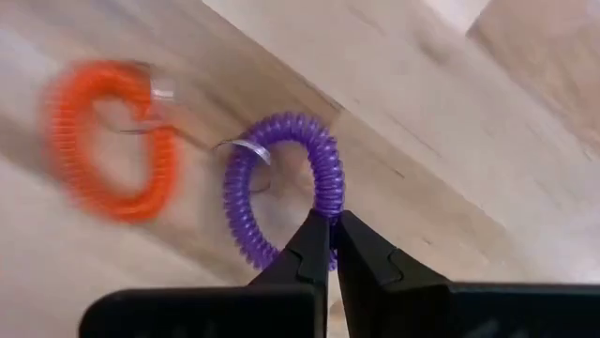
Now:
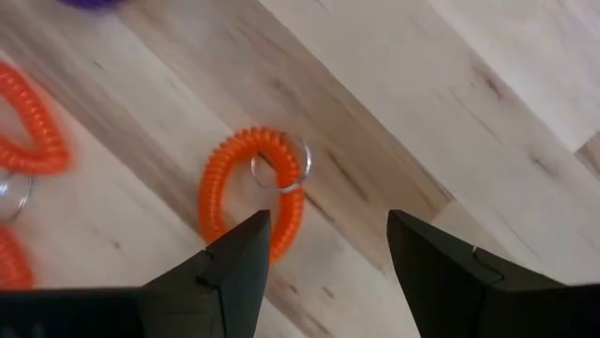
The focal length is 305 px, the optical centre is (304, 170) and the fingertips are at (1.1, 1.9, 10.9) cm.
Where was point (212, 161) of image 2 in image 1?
[54, 112]
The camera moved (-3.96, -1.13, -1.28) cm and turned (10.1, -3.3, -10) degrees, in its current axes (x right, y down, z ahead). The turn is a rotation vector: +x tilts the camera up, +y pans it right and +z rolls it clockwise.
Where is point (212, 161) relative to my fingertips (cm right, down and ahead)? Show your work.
Same point in image 1: (54, 112)
Lens distortion: small
With the camera's turn undone = (54, 112) rotated by (-10.1, 3.3, 10) degrees = (97, 130)
Shift in x = 97 - 212 = -115 px
Pixels from centre = 97 - 304 = -207 px
Depth = (focal length · move right - pixels from centre · move ahead) / shift = (305 · (-3.96) - (-207) · (-1.28)) / (-115) = (-1207.8 - 264.96) / (-115) = -1472.76 / (-115) = 12.8 cm
Right of the camera = (x - centre x) · depth / focal length = (212 - 304) · 12.8 / 305 = -3.9 cm
Down from the camera = (y - centre y) · depth / focal length = (161 - 170) · 12.8 / 305 = -0.4 cm
From the fingertips = (right, down, depth) - fingertips = (-3.9, -0.4, 12.8) - (1.1, 1.9, 10.9) = (-5.0, -2.3, 1.9) cm
Is that point where the fingertips would close? no
